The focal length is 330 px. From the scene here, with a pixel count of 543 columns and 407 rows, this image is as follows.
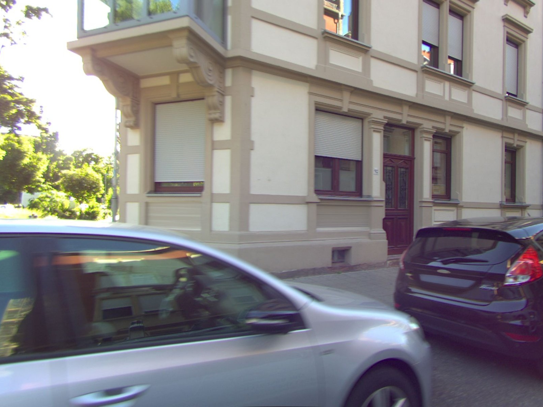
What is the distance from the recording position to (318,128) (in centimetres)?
720

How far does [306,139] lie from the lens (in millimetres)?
6816

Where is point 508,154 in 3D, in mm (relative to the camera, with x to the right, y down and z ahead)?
(8192, -1641, 11296)

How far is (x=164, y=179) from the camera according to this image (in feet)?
23.5

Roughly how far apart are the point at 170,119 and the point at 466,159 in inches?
323

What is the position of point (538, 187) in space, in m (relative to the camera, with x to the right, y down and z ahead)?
(9.71, -0.57, 11.82)

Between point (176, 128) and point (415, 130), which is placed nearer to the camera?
point (176, 128)

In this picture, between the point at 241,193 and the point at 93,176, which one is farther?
the point at 93,176

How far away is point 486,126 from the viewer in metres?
10.2

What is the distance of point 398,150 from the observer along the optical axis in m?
8.47

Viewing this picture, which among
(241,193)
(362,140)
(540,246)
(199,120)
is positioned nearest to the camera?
(540,246)

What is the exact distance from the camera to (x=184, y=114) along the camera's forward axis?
6739 mm

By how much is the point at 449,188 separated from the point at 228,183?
6722mm

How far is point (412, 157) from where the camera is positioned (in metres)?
8.67

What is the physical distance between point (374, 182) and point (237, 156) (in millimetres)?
3494

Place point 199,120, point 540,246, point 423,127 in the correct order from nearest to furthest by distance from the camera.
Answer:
point 540,246
point 199,120
point 423,127

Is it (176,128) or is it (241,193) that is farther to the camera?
(176,128)

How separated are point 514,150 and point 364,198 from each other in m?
7.35

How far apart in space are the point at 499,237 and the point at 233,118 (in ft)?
14.9

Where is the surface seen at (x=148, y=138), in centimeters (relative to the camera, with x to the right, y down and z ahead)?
(-250, -127, 689)

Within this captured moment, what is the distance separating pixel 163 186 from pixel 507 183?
11.2 meters

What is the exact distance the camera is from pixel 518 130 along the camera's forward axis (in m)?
10.9

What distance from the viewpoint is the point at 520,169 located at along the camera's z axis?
1112 centimetres
